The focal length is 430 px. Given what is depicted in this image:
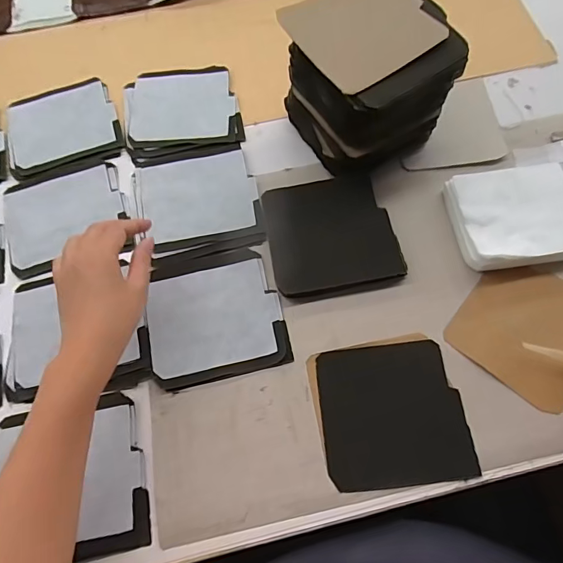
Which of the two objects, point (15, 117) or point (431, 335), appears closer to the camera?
point (431, 335)

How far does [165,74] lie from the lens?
1.914 feet

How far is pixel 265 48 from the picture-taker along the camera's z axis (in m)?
0.60

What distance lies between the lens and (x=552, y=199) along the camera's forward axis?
445 millimetres

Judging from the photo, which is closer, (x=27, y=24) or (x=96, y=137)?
(x=96, y=137)

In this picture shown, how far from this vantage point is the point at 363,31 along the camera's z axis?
40.8 cm

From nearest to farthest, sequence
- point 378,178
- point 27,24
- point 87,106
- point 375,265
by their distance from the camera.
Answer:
point 375,265
point 378,178
point 87,106
point 27,24

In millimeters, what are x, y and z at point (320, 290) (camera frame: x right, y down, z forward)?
(43, 9, 463)

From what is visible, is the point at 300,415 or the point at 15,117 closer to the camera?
the point at 300,415

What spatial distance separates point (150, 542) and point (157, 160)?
0.41m

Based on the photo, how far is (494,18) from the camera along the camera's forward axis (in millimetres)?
591

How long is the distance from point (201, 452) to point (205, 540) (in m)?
0.07

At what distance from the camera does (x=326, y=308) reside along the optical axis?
0.46 m

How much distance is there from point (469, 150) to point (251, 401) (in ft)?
1.25

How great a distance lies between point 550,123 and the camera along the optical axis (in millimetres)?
508

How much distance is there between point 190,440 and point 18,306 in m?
0.24

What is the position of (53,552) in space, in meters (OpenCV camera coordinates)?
(-0.166, 0.198, 0.328)

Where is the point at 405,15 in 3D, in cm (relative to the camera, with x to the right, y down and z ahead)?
(12.2, -26.1, 40.8)

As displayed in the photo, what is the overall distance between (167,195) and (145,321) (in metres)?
0.15

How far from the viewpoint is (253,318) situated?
455mm

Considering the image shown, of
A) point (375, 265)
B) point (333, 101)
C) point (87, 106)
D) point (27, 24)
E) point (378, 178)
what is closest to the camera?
point (333, 101)

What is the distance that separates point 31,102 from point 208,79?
0.24m

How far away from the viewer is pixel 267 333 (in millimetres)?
447
